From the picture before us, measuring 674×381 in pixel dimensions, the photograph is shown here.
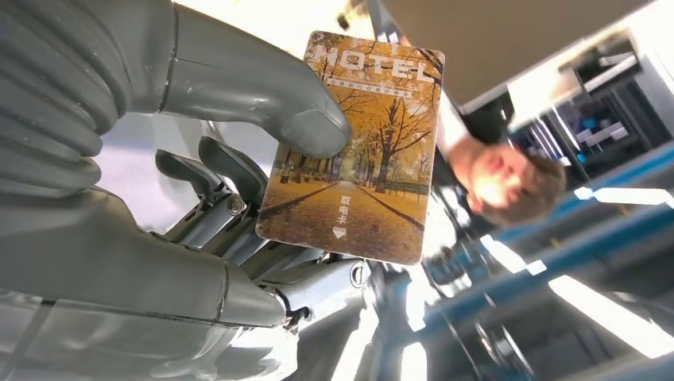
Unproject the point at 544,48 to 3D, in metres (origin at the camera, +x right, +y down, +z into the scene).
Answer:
(0.206, -0.145, 0.336)

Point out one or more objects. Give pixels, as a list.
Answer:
- card (354, 146)

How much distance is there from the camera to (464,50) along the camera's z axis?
0.367 meters

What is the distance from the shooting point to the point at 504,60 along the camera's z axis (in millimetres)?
348

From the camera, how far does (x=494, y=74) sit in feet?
1.141

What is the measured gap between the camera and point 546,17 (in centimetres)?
34.3

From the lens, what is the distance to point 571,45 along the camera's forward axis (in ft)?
1.071

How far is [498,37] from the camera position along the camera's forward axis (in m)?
0.357

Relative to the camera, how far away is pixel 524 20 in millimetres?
351

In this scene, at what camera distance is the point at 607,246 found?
3873 millimetres
